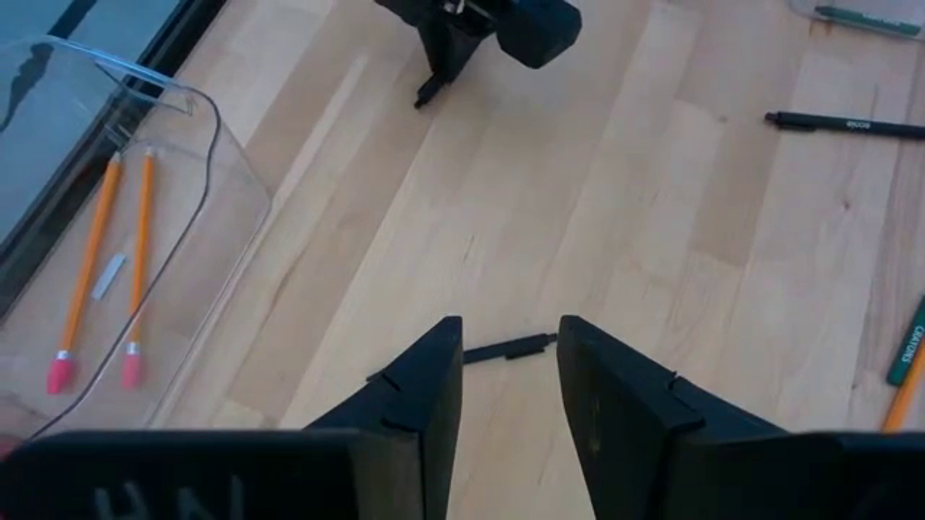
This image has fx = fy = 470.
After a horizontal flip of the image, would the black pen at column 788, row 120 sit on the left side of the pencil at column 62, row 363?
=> Yes
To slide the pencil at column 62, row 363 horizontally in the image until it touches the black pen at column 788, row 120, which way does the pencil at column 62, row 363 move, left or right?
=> Right
